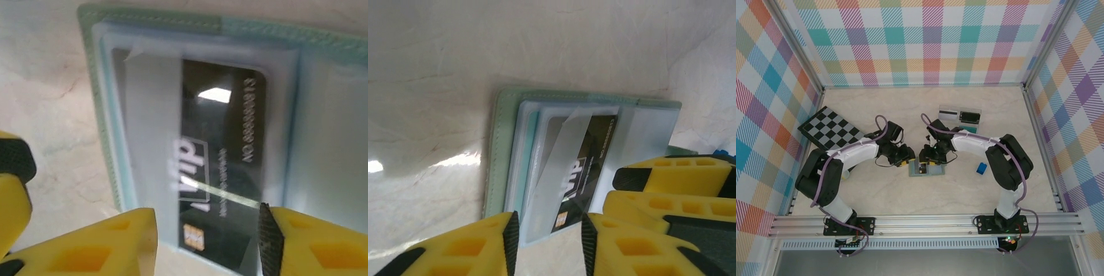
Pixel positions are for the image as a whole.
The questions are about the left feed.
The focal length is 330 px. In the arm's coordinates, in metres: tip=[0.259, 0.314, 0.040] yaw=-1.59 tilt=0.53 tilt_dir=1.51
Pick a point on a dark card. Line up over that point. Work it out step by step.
Dark card: at (228, 141)
Going straight down, the gripper lands at: (235, 188)
Gap right in the picture ≈ -0.002 m
Gap up in the picture ≈ 0.018 m
Picture right, in the arm's axes = (cos(yaw), sin(yaw)) = (cos(-1.59), sin(-1.59)) = (-0.019, -1.000)
Picture up, in the arm's axes = (-sin(yaw), cos(yaw)) = (1.000, -0.019)
Move = gap right × picture right + gap up × picture up = -0.002 × (-0.019, -1.000) + 0.018 × (1.000, -0.019) = (0.018, 0.002) m
New position = tip + move = (0.259, 0.314) + (0.018, 0.002) = (0.277, 0.316) m
Distance to move = √(0.018² + 0.002²) = 0.018 m
Lined up already (within 0.02 m)? 0.018 < 0.02, so yes
